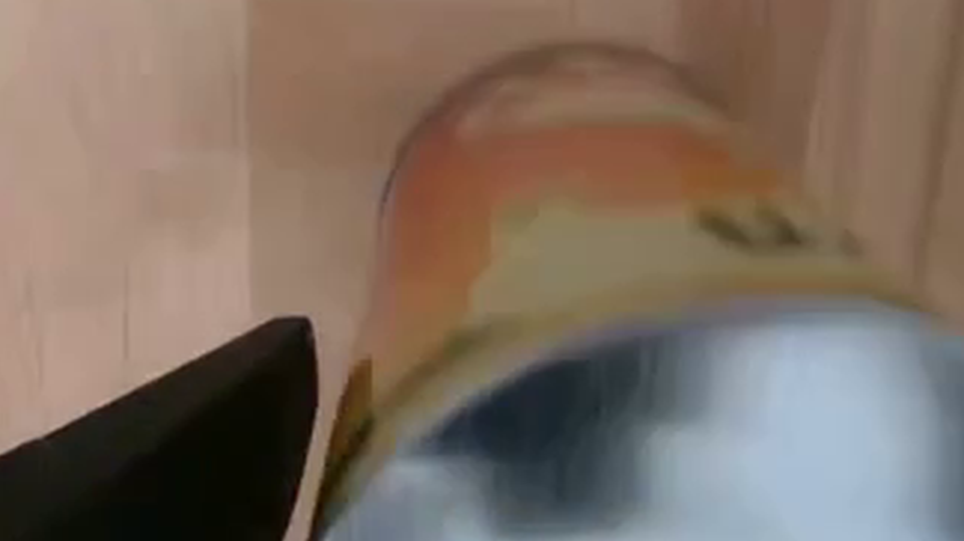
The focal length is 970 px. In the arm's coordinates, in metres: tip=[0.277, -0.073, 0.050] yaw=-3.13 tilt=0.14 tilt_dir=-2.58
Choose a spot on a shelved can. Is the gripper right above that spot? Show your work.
Shelved can: at (709, 494)
Spot straight below the gripper: (673, 351)
Gap right in the picture ≈ -0.006 m (measured parallel to the ground, though from here the point appears right of the landing spot)
Gap up in the picture ≈ 0.006 m (measured parallel to the ground, though from here the point appears below the landing spot)
Picture right, in the arm's axes = (cos(yaw), sin(yaw)) = (cos(-3.13), sin(-3.13)) = (-1.000, -0.012)
Picture up, in the arm's axes = (-sin(yaw), cos(yaw)) = (0.012, -1.000)
Move = gap right · picture right + gap up · picture up = -0.006 · (-1.000, -0.012) + 0.006 · (0.012, -1.000) = (0.006, -0.006) m
Goal = tip + move = (0.277, -0.073) + (0.006, -0.006) = (0.283, -0.079) m
Distance to move = √(0.006² + (-0.006)²) = 0.008 m
Lined up (within 0.02 m)? 0.008 < 0.02, so yes
